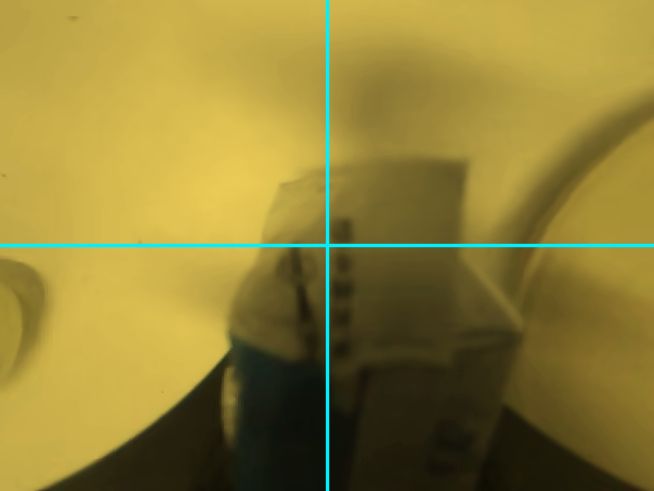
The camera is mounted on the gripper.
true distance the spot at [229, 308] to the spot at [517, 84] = 123 mm
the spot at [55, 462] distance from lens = 191 mm
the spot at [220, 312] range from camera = 182 mm
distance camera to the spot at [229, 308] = 180 mm
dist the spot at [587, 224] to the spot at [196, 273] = 133 mm
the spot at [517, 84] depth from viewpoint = 163 mm
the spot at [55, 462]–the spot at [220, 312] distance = 87 mm
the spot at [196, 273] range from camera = 181 mm
